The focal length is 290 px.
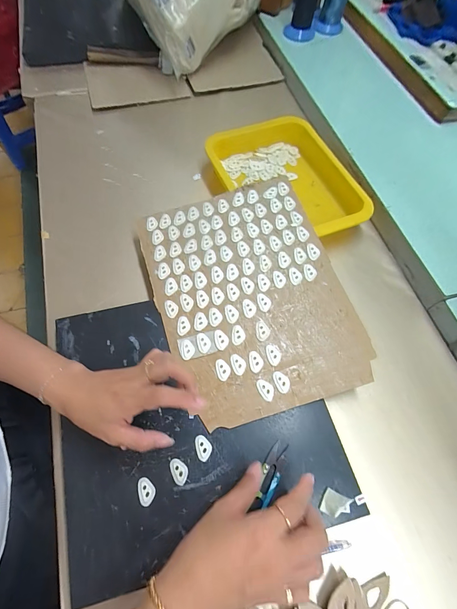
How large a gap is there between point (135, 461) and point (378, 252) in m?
0.463

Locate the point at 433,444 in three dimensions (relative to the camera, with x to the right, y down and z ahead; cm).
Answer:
(24.6, 17.3, 36.6)

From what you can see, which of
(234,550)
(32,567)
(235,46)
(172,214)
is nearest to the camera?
(234,550)

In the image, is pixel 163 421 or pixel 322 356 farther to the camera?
pixel 322 356

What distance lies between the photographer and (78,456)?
0.960 ft

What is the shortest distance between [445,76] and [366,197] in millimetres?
386

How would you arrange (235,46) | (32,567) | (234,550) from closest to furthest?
1. (234,550)
2. (32,567)
3. (235,46)

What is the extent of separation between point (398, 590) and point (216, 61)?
35.81 inches

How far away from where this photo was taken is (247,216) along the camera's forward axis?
0.446 m

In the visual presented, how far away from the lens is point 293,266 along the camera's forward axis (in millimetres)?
412

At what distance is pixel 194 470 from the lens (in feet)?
0.992

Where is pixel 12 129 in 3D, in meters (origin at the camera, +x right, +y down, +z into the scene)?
(-1.047, -0.833, 1.392)

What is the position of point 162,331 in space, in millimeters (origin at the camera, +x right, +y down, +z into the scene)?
(-87, 37, 373)

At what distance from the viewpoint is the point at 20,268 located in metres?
1.214

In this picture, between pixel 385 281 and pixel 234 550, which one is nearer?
pixel 234 550

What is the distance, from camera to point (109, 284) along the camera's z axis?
429mm

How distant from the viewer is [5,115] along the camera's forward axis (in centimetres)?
136.0

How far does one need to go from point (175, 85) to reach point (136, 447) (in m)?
0.682

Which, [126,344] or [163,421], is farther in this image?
[126,344]

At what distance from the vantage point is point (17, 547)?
10.54 inches

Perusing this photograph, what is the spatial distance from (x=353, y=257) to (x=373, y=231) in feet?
0.195

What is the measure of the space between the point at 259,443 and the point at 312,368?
10.7 centimetres

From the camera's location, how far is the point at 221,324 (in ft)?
1.232
